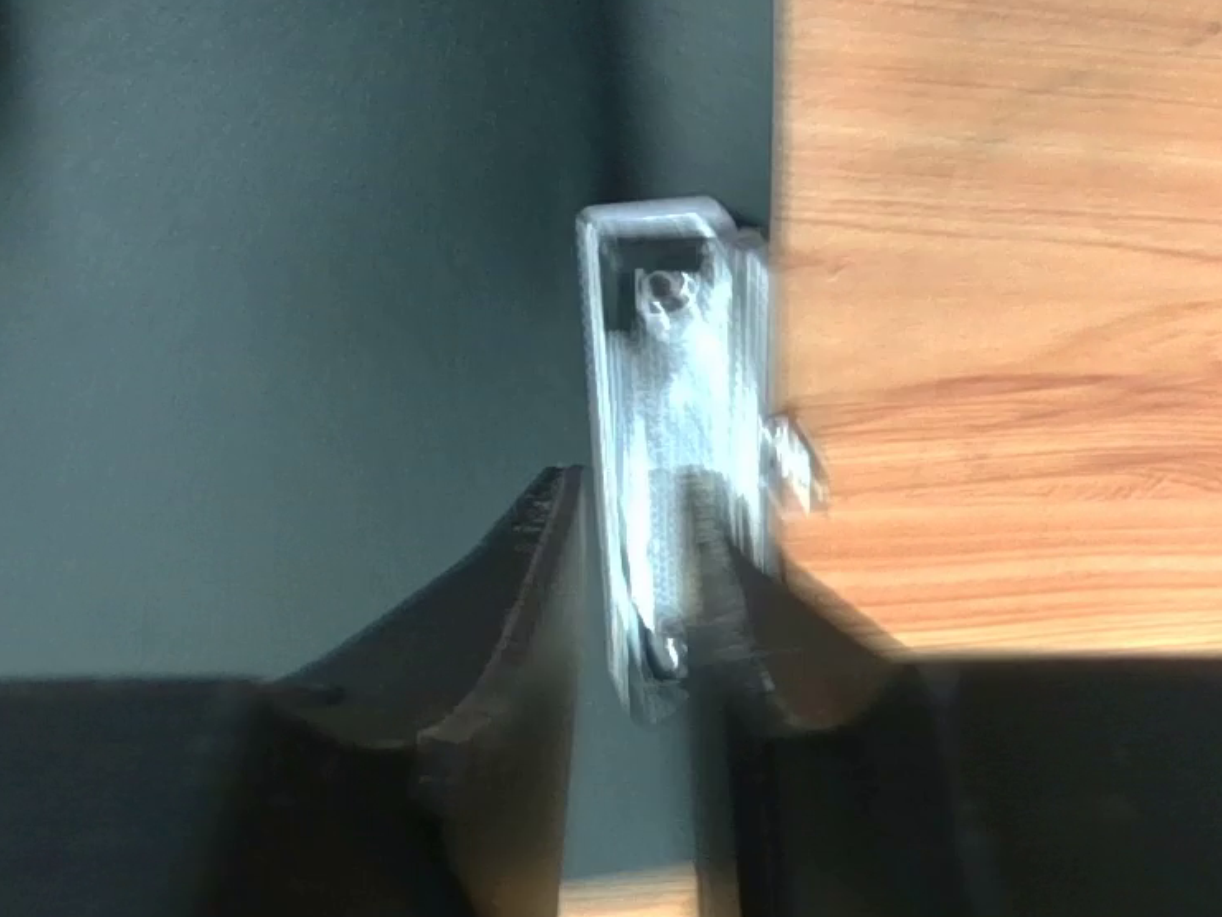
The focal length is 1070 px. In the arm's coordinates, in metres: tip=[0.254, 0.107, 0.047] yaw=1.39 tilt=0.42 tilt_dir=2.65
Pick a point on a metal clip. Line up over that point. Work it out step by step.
Metal clip: pixel (668, 261)
Spot straight below the gripper: (604, 395)
Gap right in the picture ≈ 0.011 m
Gap up in the picture ≈ 0.022 m
Picture right, in the arm's axes = (cos(yaw), sin(yaw)) = (cos(1.39), sin(1.39)) = (0.180, 0.984)
Picture up, in the arm's axes = (-sin(yaw), cos(yaw)) = (-0.984, 0.180)
Move = gap right × picture right + gap up × picture up = 0.011 × (0.180, 0.984) + 0.022 × (-0.984, 0.180) = (-0.020, 0.015) m
Goal = tip + move = (0.254, 0.107) + (-0.020, 0.015) = (0.234, 0.122) m
Length of the move = √((-0.020)² + 0.015²) = 0.025 m
Lined up before moving (within 0.02 m)? 0.025 ≥ 0.02, so no
